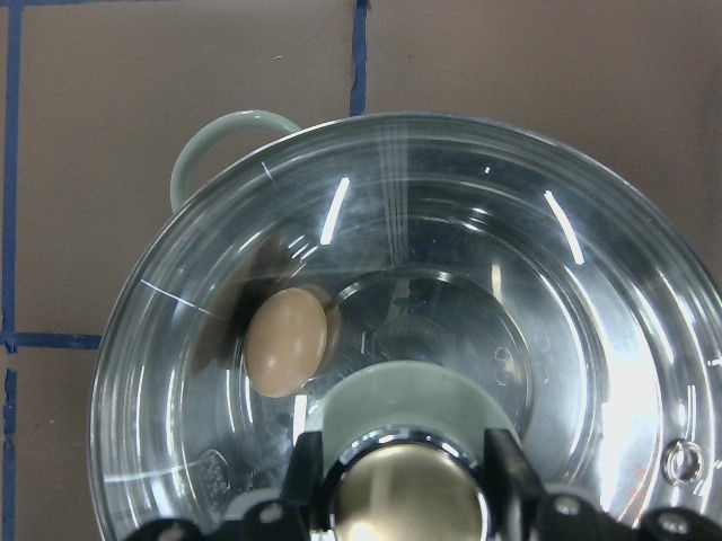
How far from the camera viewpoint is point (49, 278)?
0.360m

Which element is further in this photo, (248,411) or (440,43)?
(440,43)

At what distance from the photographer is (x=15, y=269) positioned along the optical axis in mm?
363

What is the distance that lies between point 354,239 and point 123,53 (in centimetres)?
22.7

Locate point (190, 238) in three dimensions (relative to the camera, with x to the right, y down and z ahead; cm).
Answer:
(-7.0, -1.1, 20.6)

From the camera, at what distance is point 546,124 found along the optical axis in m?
0.327

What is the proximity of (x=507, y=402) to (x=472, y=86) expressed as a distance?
0.640 ft

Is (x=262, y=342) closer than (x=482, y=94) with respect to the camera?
Yes

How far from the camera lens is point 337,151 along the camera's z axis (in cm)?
20.7

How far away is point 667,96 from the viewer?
319 mm

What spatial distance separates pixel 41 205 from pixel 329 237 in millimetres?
235

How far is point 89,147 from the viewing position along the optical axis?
14.05 inches

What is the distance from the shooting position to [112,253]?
14.00 inches

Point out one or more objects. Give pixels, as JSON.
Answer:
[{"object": "round clear glass lid", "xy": [542, 282]}]

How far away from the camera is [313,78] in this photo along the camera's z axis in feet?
1.119

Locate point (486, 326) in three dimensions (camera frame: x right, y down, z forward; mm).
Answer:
(64, 32, 281)

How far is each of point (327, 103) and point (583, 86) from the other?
0.530 ft

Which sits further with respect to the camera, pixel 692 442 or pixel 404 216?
pixel 404 216
